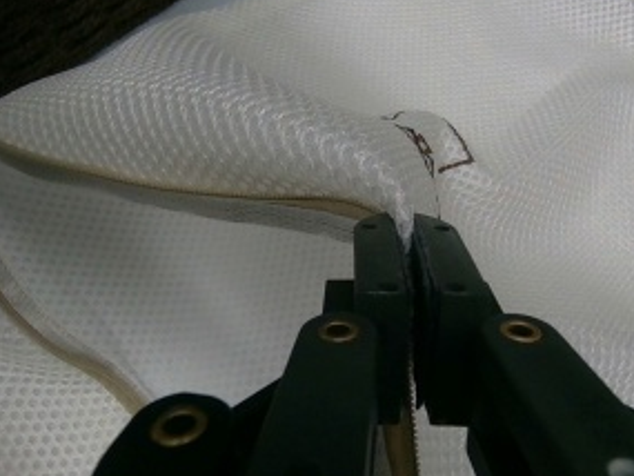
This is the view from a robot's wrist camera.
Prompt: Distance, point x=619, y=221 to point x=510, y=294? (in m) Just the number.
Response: 0.067

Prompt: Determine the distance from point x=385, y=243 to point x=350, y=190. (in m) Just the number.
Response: 0.046

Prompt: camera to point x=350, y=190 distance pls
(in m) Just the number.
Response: 0.143

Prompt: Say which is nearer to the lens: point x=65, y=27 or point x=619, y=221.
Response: point x=619, y=221

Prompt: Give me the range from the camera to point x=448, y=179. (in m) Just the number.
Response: 0.210

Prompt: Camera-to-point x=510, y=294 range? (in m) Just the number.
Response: 0.189

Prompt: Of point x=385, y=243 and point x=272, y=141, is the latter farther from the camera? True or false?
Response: True

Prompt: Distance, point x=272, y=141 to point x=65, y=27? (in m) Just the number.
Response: 0.162

